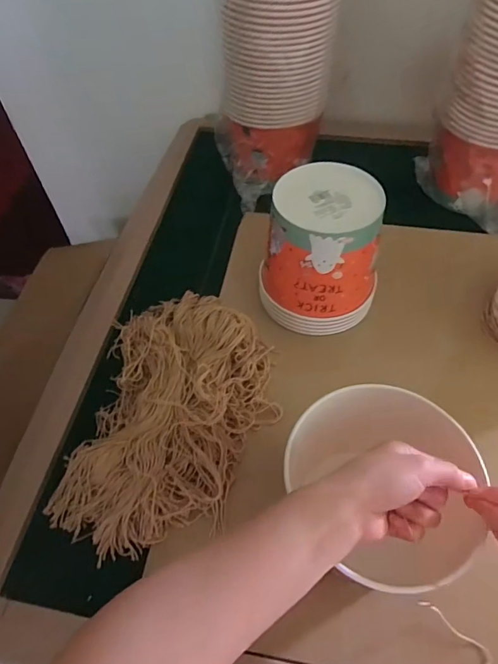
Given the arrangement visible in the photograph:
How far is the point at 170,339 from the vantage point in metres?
0.539

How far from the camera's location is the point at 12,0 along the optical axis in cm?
92.2

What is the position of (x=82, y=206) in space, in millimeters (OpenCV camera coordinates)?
(-469, -354, 1230)

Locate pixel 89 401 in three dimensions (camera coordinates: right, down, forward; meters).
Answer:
(-0.203, 0.089, 0.554)

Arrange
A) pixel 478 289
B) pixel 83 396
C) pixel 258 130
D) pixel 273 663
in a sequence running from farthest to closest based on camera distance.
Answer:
pixel 478 289 → pixel 258 130 → pixel 83 396 → pixel 273 663

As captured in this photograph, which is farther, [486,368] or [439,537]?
[486,368]

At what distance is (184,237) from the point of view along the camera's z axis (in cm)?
82.7

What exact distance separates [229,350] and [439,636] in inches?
13.67

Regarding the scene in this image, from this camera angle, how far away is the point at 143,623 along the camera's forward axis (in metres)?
0.265

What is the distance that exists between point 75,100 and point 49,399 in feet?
2.943

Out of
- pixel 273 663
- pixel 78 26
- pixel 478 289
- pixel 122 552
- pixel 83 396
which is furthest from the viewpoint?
pixel 78 26

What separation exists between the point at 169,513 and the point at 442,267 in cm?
68.8

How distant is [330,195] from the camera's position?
519mm

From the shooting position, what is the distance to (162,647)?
0.835ft

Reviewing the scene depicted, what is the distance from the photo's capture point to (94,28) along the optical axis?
1.059 m

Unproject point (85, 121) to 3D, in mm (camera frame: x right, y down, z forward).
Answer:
(-427, -549, 1141)

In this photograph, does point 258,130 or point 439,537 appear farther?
point 258,130

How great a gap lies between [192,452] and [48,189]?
98.2 cm

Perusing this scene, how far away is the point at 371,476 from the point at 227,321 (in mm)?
272

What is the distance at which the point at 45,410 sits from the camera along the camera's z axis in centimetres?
53.8

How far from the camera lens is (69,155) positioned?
3.773ft

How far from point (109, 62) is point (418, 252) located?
904mm

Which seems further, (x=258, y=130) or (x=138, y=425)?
(x=258, y=130)
